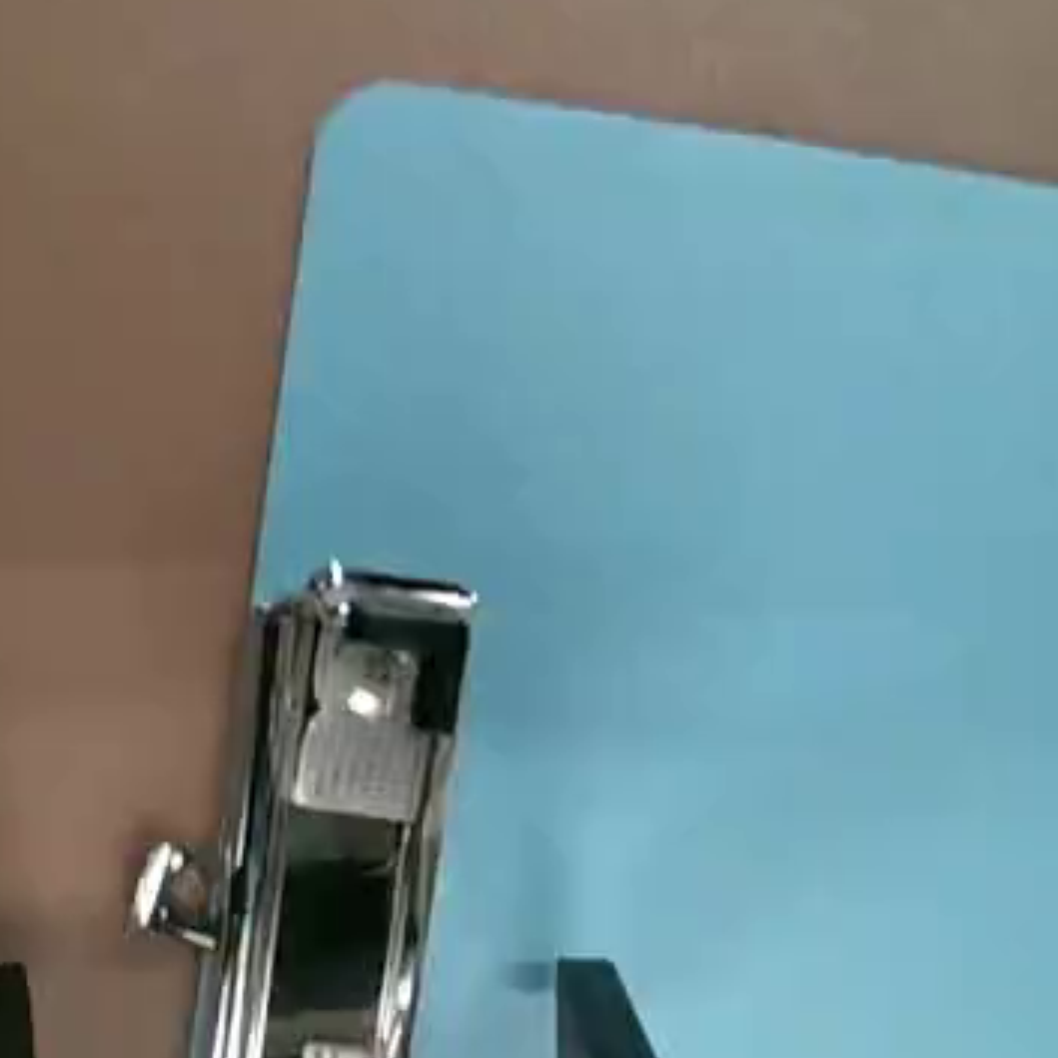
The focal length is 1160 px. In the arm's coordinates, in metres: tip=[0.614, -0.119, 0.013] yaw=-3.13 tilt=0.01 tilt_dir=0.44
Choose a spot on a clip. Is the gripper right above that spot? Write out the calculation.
Clip: at (337, 909)
Spot straight below the gripper: (303, 984)
Offset right in the image ≈ 0.004 m
Offset up in the image ≈ 0.011 m
Image right, in the arm's axes = (cos(yaw), sin(yaw)) = (cos(-3.13), sin(-3.13)) = (-1.000, -0.012)
Image up, in the arm's axes = (-sin(yaw), cos(yaw)) = (0.012, -1.000)
Move = offset right × image right + offset up × image up = 0.004 × (-1.000, -0.012) + 0.011 × (0.012, -1.000) = (-0.004, -0.011) m
Goal = tip + move = (0.614, -0.119) + (-0.004, -0.011) = (0.610, -0.130) m
Length of the move = √((-0.004)² + (-0.011)²) = 0.012 m
Lined up (within 0.02 m)? 0.012 < 0.02, so yes
